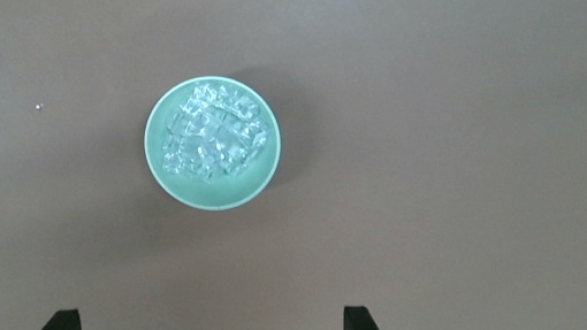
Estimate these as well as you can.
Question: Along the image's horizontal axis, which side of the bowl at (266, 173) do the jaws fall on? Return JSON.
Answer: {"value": "left"}

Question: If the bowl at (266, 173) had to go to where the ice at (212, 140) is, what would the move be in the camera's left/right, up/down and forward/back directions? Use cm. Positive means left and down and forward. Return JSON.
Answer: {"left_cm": 5.5, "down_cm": -3.2, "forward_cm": 1.4}

